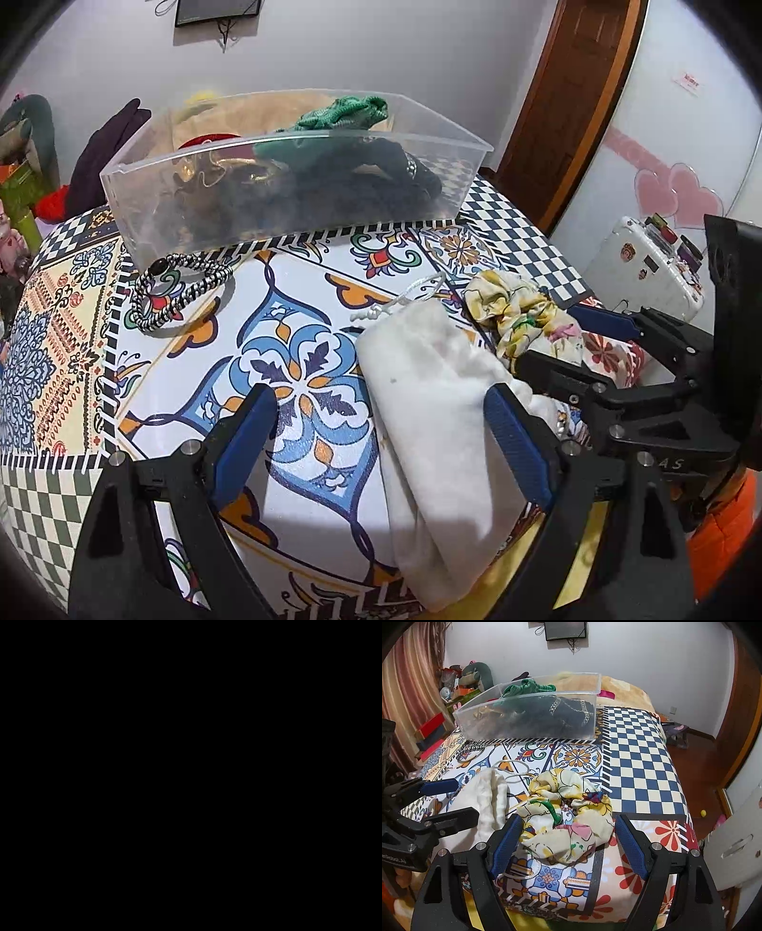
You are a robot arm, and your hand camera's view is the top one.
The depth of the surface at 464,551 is 7.9 centimetres.
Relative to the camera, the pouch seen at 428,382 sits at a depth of 11.1 centimetres.
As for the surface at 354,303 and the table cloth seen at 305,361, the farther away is the surface at 354,303.
